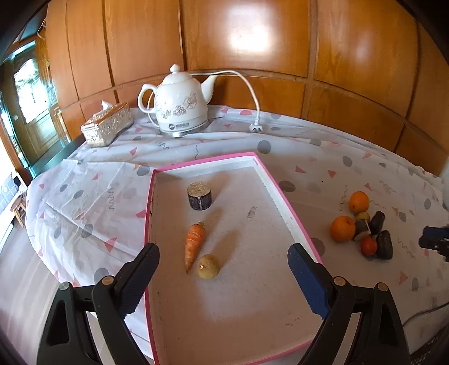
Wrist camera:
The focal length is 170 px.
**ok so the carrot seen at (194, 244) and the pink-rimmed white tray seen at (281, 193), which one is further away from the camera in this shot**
pink-rimmed white tray

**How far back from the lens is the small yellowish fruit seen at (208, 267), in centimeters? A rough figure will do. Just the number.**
17

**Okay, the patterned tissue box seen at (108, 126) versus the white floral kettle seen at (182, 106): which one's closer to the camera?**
white floral kettle

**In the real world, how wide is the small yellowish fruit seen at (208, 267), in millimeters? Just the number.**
25

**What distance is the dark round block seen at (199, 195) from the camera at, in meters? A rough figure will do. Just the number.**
0.24

